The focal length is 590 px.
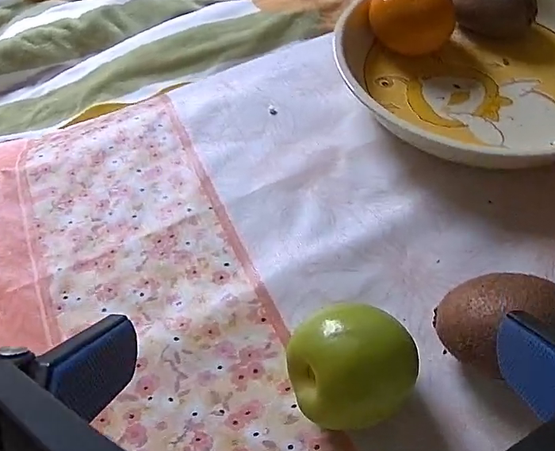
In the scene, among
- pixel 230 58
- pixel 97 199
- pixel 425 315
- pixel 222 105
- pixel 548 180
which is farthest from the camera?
pixel 230 58

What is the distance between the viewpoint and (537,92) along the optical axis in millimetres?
354

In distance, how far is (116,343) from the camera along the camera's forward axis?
13.4 cm

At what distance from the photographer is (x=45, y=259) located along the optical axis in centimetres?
32.5

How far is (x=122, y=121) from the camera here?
15.33 inches

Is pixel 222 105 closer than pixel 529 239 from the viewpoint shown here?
No

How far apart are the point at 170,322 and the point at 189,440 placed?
2.46 inches

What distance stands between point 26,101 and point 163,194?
48.3 cm

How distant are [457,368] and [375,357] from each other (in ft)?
0.188

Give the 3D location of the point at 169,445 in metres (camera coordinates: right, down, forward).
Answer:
(-0.050, 0.100, 0.254)

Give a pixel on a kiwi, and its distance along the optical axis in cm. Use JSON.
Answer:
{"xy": [495, 6], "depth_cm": 36.7}

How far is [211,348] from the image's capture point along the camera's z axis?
0.924 ft

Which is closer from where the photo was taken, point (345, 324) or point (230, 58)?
point (345, 324)

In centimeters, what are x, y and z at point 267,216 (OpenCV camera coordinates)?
(-0.6, -0.5, 32.7)

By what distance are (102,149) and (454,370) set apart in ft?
0.830

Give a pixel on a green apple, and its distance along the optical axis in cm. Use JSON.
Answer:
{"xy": [354, 366], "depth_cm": 22.4}

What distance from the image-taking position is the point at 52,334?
0.964 ft

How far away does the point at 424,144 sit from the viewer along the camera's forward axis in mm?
310

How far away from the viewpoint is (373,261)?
11.85 inches
